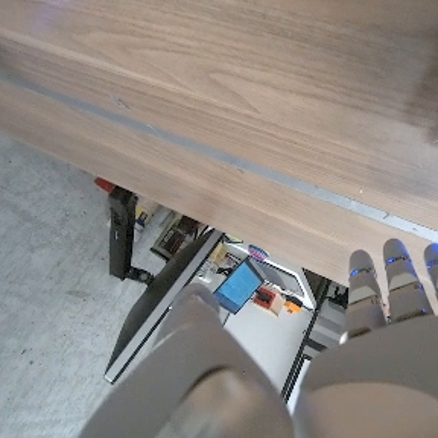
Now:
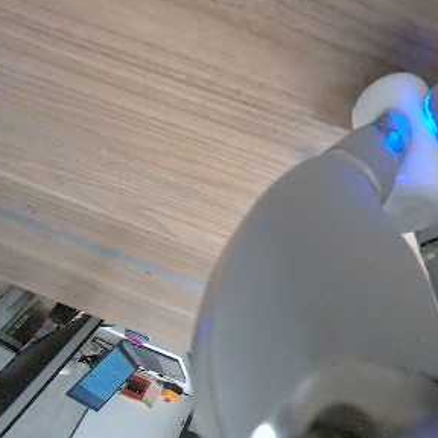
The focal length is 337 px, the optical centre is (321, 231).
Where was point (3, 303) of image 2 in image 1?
[155, 221]
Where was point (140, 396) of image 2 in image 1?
[268, 305]
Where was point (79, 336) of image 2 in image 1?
[207, 246]
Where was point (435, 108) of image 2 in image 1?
out of view
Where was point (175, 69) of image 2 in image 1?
out of view
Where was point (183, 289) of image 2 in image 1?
[278, 188]
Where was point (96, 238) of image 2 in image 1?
[184, 130]
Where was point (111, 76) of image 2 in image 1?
out of view
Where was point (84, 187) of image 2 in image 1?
[151, 56]
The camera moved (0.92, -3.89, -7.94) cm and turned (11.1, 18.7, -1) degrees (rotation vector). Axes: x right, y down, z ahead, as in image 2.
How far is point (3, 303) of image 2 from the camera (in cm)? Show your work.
Match in image 1: (155, 221)
Lens distortion: small, but non-square pixels can throw off triangulation
Depth ≈ 103.1 cm
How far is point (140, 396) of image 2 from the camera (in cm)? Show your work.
Match in image 1: (268, 305)
Lens distortion: small, but non-square pixels can throw off triangulation
Depth ≈ 180.9 cm
